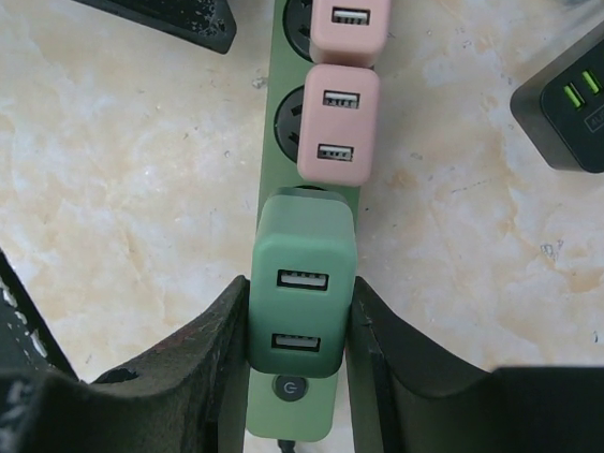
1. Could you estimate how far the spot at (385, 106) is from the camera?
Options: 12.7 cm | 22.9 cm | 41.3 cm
22.9 cm
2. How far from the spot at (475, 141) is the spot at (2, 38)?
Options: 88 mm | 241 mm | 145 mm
241 mm
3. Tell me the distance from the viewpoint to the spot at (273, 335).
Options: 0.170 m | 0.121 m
0.121 m
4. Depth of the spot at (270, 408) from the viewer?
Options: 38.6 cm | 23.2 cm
23.2 cm
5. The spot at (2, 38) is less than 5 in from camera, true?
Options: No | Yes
No
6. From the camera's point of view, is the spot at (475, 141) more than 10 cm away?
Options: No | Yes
Yes
